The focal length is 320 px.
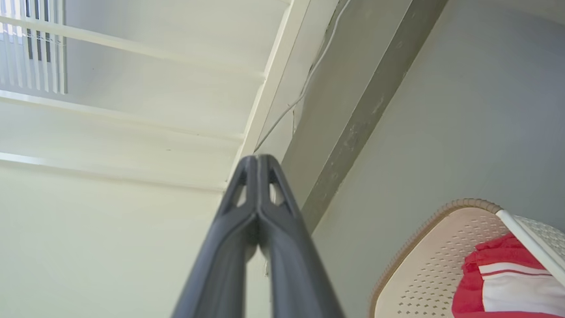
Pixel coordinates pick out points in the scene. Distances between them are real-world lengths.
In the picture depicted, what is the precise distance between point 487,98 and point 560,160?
14.2 centimetres

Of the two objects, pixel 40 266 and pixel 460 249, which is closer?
pixel 460 249

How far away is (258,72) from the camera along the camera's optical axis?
2.576ft

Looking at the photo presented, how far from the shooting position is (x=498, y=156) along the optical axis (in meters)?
0.506

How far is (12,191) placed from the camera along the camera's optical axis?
80.2cm

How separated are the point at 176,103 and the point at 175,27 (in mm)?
235

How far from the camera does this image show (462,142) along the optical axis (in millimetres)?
563

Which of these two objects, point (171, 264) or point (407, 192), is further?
point (171, 264)

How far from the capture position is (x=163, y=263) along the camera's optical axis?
94.2cm

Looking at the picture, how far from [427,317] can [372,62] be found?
47.9 cm

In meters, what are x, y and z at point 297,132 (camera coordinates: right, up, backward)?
(0.045, 0.083, -1.008)

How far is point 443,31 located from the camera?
621mm

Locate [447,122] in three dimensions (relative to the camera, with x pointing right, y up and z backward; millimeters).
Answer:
(289, 65, -594)

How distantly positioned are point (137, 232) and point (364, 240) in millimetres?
635

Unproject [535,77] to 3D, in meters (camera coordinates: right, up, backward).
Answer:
(0.349, 0.113, -0.467)

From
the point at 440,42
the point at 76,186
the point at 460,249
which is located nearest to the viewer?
the point at 460,249

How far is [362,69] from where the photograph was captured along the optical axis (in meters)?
0.726

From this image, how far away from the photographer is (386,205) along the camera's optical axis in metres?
0.708

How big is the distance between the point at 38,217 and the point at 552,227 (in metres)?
1.084

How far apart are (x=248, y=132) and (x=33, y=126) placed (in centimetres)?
62.2

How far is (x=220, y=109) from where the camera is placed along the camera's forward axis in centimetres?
103.9

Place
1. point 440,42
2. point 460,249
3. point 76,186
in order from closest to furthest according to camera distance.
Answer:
point 460,249 < point 440,42 < point 76,186
